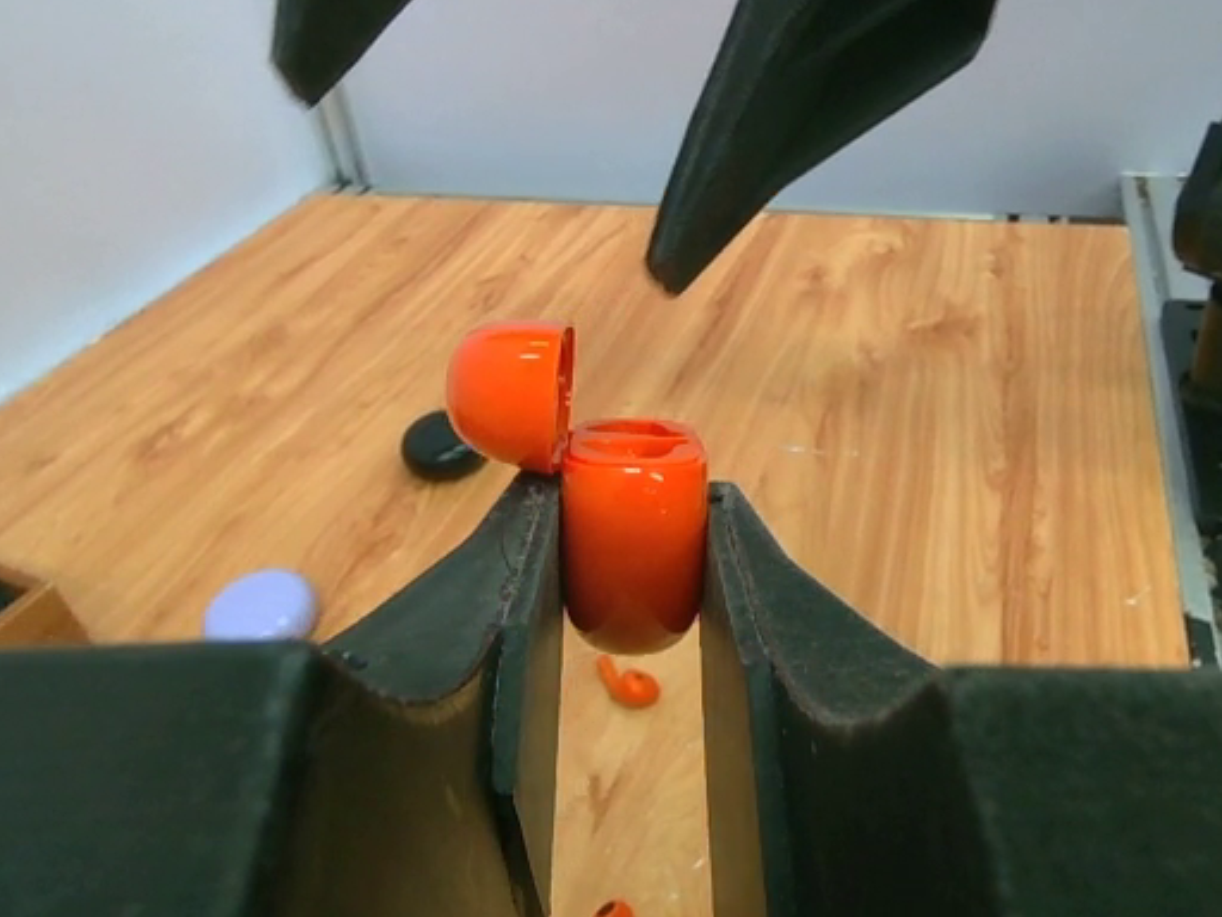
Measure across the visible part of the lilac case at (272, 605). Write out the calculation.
Physical span ~ 4.8 cm
Opposite edges: (208, 605), (316, 605)
Span in the image = 316 - 208 = 108 px
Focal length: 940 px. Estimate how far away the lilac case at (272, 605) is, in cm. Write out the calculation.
Distance from the camera = focal length * physical span / span in the image = 940 * 4.8 / 108 = 41.8 cm
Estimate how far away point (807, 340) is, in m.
0.58
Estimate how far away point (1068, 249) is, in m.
0.64
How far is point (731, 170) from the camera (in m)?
0.14
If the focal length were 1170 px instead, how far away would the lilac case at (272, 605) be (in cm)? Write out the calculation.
Distance from the camera = focal length * physical span / span in the image = 1170 * 4.8 / 108 = 52.0 cm
